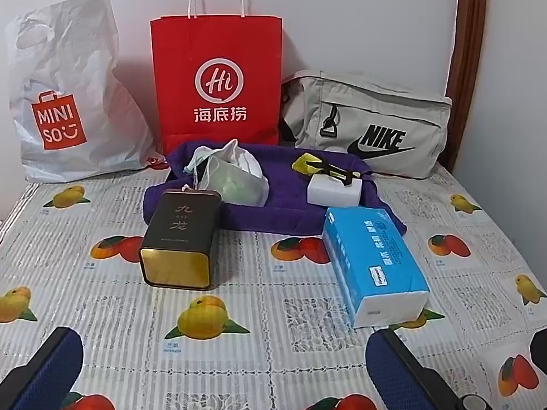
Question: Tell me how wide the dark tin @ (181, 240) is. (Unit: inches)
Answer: approximately 3.1 in

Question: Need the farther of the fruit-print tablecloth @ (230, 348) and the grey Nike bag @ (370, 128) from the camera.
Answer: the grey Nike bag

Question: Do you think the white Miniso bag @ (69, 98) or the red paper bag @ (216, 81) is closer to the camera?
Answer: the white Miniso bag

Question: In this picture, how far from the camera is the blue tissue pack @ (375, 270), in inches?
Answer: approximately 13.5 in

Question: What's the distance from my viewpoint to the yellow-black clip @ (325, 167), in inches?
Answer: approximately 20.1 in

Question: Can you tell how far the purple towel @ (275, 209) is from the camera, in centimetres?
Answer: approximately 46.7 cm

